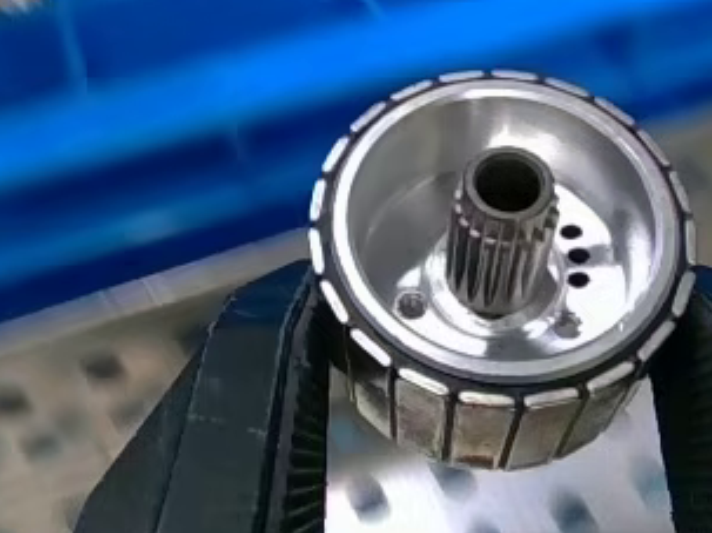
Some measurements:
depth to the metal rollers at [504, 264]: 3 inches.
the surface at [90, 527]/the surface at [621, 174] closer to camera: The surface at [90, 527].
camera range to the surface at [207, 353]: 3 inches.
